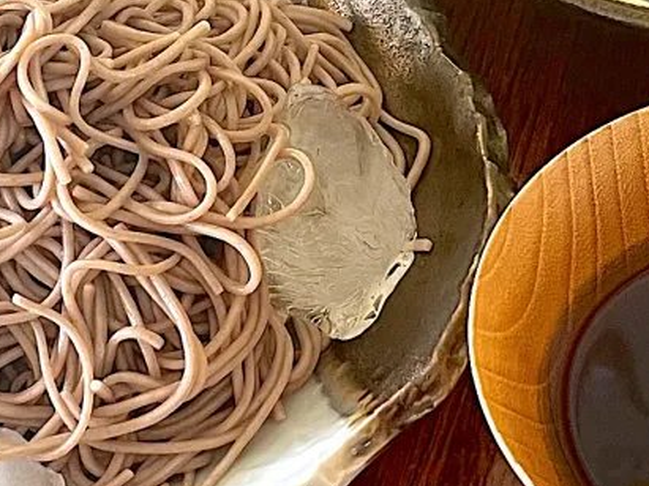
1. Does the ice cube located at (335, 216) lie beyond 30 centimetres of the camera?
Yes.
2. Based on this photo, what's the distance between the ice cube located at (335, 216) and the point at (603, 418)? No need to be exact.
9 centimetres.
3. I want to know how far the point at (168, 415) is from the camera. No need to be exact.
55 centimetres.
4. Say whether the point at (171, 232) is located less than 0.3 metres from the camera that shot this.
No.
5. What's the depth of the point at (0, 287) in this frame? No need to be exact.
56 centimetres.
